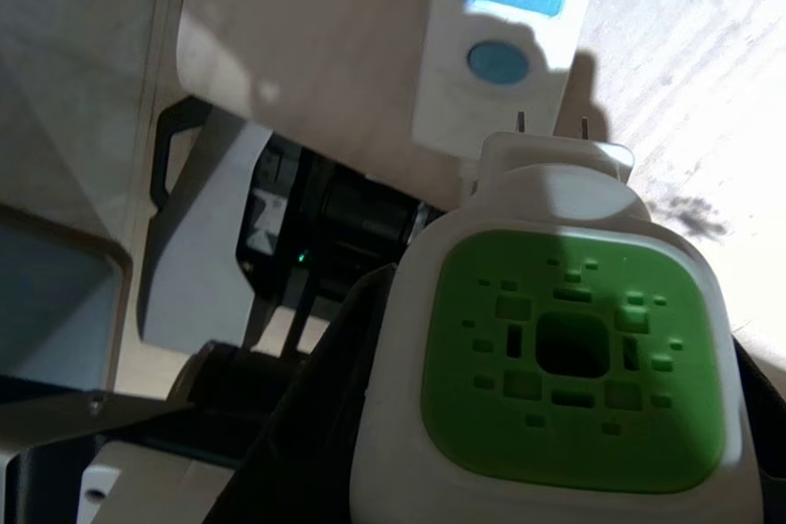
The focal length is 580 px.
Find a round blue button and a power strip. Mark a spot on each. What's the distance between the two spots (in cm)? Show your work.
Round blue button: pixel (498, 62), depth ≈ 21.6 cm
Power strip: pixel (475, 88), depth ≈ 22.2 cm
Difference across the image ≈ 1.1 cm
Depth difference = 22.2 - 21.6 = 0.6 cm
Total distance = sqrt(difference across the image^2 + depth difference^2) = sqrt(1.1^2 + 0.6^2) = 1.3 cm
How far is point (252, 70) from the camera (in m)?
0.237
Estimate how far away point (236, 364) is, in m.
0.408
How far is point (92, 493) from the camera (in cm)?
32.7
